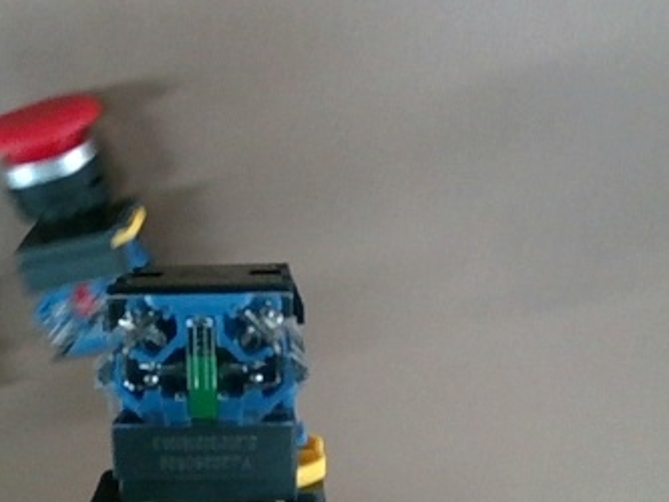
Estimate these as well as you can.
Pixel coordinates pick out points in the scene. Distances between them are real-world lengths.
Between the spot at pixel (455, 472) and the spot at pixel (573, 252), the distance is 10cm.
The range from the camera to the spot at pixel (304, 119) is 25cm.
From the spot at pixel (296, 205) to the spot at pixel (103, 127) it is 7cm.
